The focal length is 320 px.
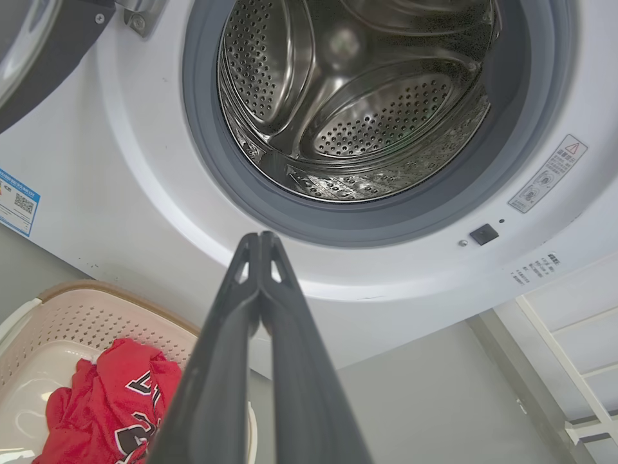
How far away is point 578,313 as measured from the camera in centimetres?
174.1

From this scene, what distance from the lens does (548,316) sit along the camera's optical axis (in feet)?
5.820

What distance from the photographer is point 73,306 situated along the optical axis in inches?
14.81

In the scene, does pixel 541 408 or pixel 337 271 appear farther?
pixel 541 408

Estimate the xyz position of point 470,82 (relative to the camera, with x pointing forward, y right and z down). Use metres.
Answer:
(0.655, 0.314, -0.295)

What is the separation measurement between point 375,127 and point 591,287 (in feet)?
5.305

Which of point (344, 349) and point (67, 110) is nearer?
point (67, 110)

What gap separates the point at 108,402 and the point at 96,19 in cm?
40.1

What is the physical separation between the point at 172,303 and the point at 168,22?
0.393m

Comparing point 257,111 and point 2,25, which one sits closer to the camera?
point 2,25

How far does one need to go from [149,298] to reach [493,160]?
1.645ft

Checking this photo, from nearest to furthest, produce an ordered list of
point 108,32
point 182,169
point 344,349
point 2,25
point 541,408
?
1. point 2,25
2. point 108,32
3. point 182,169
4. point 344,349
5. point 541,408

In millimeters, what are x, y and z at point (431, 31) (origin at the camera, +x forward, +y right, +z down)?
(593, 222, -366)

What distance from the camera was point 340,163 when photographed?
75.5 centimetres

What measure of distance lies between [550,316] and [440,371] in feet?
3.170

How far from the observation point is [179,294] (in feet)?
1.562

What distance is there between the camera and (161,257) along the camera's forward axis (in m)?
0.429

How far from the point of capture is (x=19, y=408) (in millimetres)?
353

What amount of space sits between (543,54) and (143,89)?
360 mm

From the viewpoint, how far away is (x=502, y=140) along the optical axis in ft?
1.071

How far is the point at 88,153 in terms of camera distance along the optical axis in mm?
334

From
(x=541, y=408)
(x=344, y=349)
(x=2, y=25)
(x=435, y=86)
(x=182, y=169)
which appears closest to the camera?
(x=2, y=25)

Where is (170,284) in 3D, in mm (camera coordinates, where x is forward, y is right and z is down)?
(464, -210, 81)
